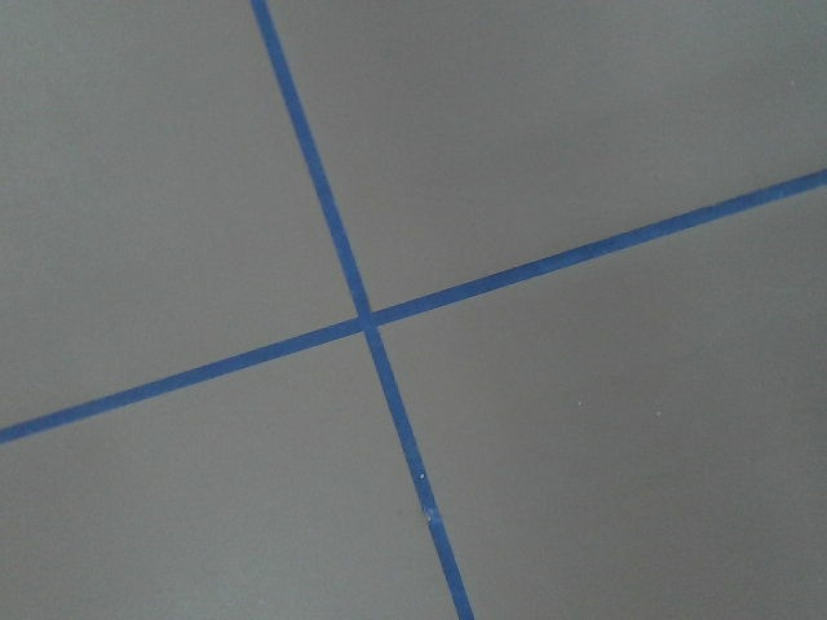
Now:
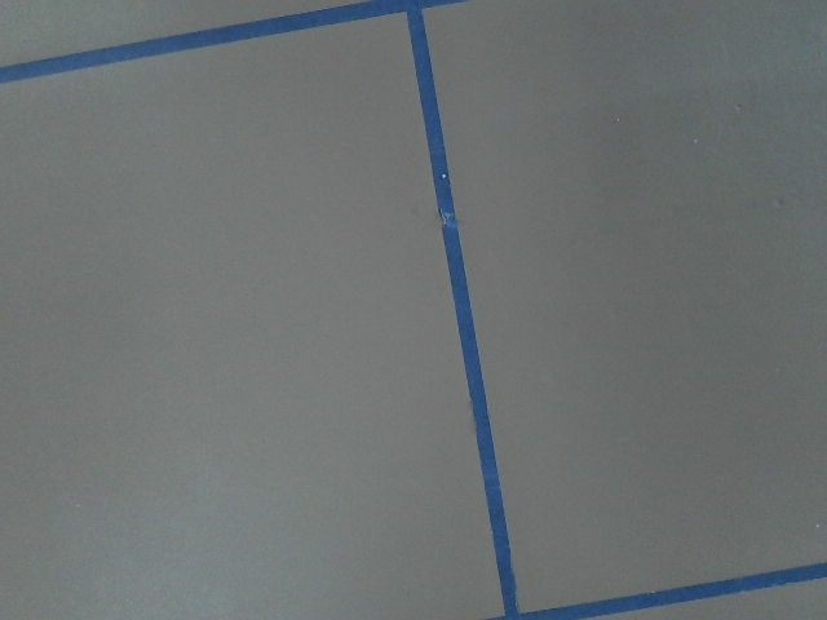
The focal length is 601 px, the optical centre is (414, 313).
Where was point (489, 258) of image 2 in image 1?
[477, 548]
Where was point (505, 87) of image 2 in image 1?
[467, 386]
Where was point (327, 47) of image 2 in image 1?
[295, 373]
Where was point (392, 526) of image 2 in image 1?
out of view
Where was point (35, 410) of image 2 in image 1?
out of view
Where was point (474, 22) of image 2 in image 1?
[429, 331]
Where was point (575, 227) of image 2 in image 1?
[554, 507]
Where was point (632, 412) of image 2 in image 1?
out of view
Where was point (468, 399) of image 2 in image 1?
out of view
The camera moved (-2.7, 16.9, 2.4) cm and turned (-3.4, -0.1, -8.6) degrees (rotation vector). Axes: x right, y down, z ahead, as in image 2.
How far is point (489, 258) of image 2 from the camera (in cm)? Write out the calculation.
In image 1: (477, 548)
Lens distortion: small
Corrected for the turn = (477, 548) rotated by (3.4, 0.1, 8.6) degrees = (444, 515)
Shift in y = 515 − 258 = 257 px
Pixels from centre = 515 − 313 = 202 px
Depth = (focal length × move down − pixels from centre × move ahead) ÷ shift = (601 × 16.9 − 202 × 2.4) ÷ 257 = (10156.9 − 484.8) ÷ 257 = 9672.1 ÷ 257 = 37.6 cm
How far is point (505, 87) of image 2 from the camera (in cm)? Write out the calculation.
In image 1: (467, 386)
Lens distortion: small
Corrected for the turn = (467, 386) rotated by (3.4, 0.1, 8.6) degrees = (459, 357)
Shift in y = 357 − 87 = 270 px
Pixels from centre = 357 − 313 = 44 px
Depth = (focal length × move down − pixels from centre × move ahead) ÷ shift = (601 × 16.9 − 44 × 2.4) ÷ 270 = (10156.9 − 105.6) ÷ 270 = 10051.3 ÷ 270 = 37.2 cm
